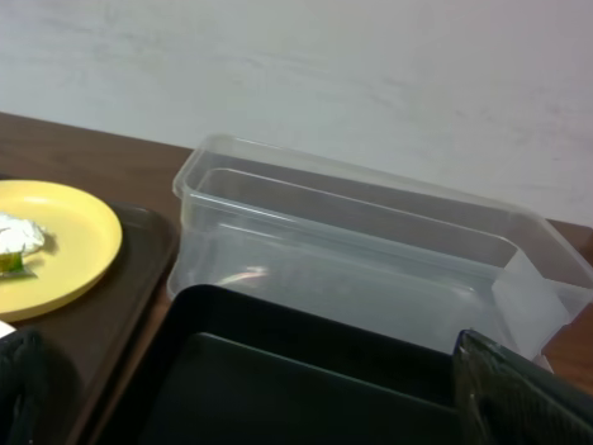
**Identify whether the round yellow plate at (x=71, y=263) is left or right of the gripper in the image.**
left

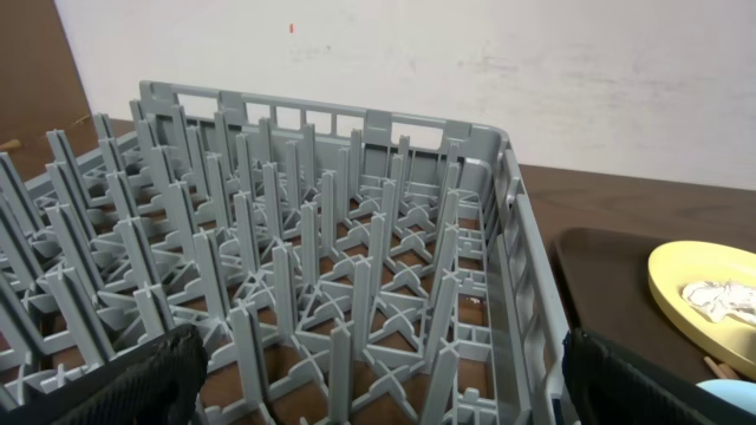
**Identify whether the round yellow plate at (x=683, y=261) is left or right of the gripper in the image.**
right

